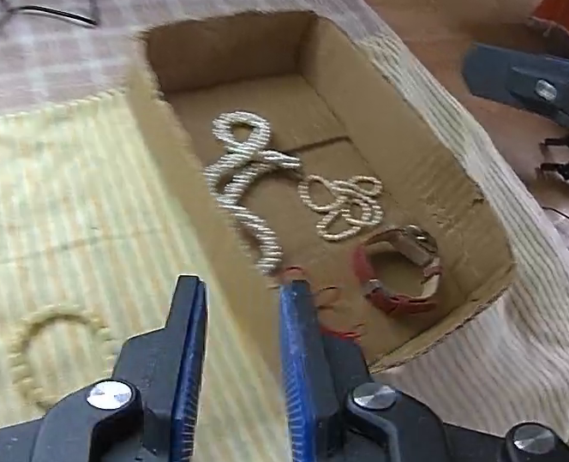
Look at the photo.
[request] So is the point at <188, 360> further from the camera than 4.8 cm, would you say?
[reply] yes
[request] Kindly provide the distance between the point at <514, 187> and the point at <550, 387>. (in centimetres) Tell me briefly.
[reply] 19.8 cm or so.
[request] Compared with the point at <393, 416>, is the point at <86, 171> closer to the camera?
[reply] no
